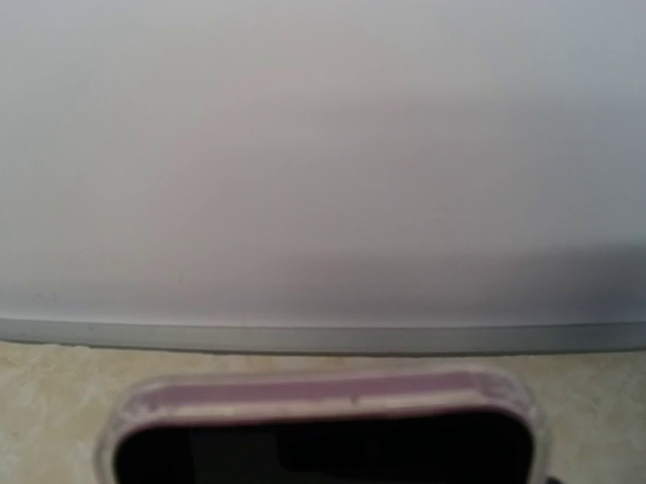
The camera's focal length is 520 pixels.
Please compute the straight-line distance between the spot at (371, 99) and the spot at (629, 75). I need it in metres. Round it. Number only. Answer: 0.12
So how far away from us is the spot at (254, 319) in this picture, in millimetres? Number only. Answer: 339
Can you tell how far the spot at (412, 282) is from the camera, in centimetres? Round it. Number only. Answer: 31
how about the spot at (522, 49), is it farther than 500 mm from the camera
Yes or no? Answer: No
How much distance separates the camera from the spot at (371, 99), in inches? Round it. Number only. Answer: 9
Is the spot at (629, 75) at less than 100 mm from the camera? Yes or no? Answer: No
